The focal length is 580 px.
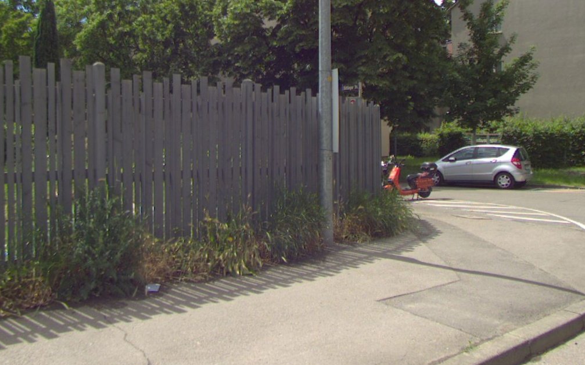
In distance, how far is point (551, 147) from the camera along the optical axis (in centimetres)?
2881

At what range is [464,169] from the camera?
891 inches

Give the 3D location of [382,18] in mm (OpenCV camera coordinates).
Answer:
(4015, -7164, 26358)

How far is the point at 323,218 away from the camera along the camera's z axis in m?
6.89

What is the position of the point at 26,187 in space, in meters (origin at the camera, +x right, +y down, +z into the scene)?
(-2.17, 0.05, 4.50)

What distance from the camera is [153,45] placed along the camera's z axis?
31.2 meters

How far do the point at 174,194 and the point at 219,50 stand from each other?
2628 centimetres

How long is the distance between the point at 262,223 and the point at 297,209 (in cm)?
44

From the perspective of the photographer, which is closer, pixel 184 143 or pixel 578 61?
pixel 184 143

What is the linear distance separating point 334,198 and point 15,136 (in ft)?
14.8

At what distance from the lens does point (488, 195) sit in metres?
18.6

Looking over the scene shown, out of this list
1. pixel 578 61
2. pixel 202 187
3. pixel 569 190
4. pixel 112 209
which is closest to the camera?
pixel 112 209

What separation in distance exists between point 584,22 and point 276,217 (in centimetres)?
3126

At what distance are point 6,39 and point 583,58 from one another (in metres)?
36.8

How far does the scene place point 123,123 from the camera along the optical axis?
5154 mm

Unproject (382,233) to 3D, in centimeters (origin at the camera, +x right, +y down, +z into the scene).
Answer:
(124, 68, 844)

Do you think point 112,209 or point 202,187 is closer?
point 112,209

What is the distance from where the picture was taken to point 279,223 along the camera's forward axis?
6.61 metres

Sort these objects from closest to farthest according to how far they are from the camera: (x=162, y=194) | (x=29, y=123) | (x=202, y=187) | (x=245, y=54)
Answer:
(x=29, y=123) → (x=162, y=194) → (x=202, y=187) → (x=245, y=54)

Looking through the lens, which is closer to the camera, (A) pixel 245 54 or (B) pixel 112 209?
(B) pixel 112 209

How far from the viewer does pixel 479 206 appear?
1589 centimetres

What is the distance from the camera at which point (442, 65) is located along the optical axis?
27.6 m

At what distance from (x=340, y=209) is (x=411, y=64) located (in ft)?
68.7
